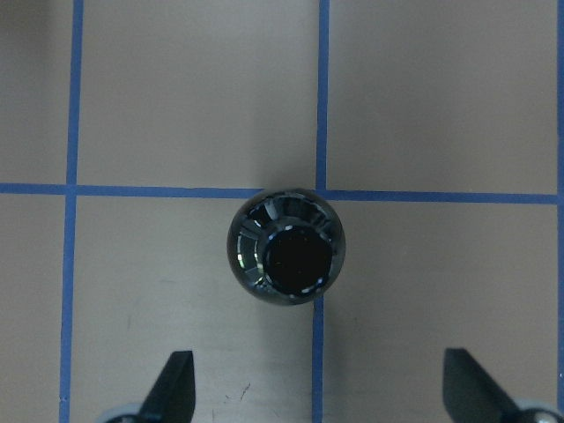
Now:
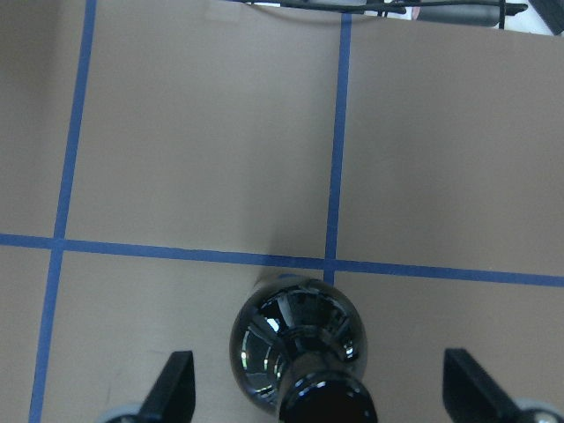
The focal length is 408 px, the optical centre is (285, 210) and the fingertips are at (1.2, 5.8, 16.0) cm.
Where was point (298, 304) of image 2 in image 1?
[283, 205]
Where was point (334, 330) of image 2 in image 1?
[316, 226]
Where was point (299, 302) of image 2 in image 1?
[284, 204]
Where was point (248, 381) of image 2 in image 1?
[247, 277]
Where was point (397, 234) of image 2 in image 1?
[383, 163]
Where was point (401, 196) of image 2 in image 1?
[386, 127]
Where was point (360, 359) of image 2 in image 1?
[338, 256]
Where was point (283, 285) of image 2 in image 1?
[270, 193]
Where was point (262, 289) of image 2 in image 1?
[250, 199]
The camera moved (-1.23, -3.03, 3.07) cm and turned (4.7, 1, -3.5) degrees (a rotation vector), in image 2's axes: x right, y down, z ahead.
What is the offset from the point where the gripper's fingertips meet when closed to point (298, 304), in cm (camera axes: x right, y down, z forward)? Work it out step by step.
In image 1: (283, 205)
Lens distortion: small
With the camera's turn undone = (283, 205) rotated by (-4.7, -1, 3.5) degrees = (275, 238)
Disparity in y = 238 − 304 = -66 px
Pixels from centre = 238 − 210 = 28 px
Depth = (focal length × move down − pixels from centre × move ahead) ÷ disparity = (408 × (-3.03) − 28 × 3.07) ÷ (-66) = (-1236.24 − 85.96) ÷ (-66) = -1322.2 ÷ (-66) = 20.0 cm
Right of the camera = (x − centre x) × depth ÷ focal length = (298 − 285) × 20.0 ÷ 408 = 0.6 cm
Down from the camera = (y − centre y) × depth ÷ focal length = (304 − 210) × 20.0 ÷ 408 = 4.6 cm
From the fingertips = (right, down, depth) − fingertips = (0.6, 4.6, 20.0) − (1.2, 5.8, 16.0) = (-0.6, -1.2, 4.0) cm
Between the fingers? no
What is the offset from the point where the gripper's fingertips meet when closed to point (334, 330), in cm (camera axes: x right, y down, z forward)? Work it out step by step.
In image 1: (316, 226)
Lens distortion: small
With the camera's turn undone = (316, 226) rotated by (-4.7, -1, 3.5) degrees = (307, 261)
Disparity in y = 261 − 330 = -69 px
Pixels from centre = 261 − 210 = 51 px
Depth = (focal length × move down − pixels from centre × move ahead) ÷ disparity = (408 × (-3.03) − 51 × 3.07) ÷ (-69) = (-1236.24 − 156.57) ÷ (-69) = -1392.81 ÷ (-69) = 20.2 cm
Right of the camera = (x − centre x) × depth ÷ focal length = (334 − 285) × 20.2 ÷ 408 = 2.4 cm
Down from the camera = (y − centre y) × depth ÷ focal length = (330 − 210) × 20.2 ÷ 408 = 5.9 cm
From the fingertips = (right, down, depth) − fingertips = (2.4, 5.9, 20.2) − (1.2, 5.8, 16.0) = (1.2, 0.1, 4.2) cm
Between the fingers? no
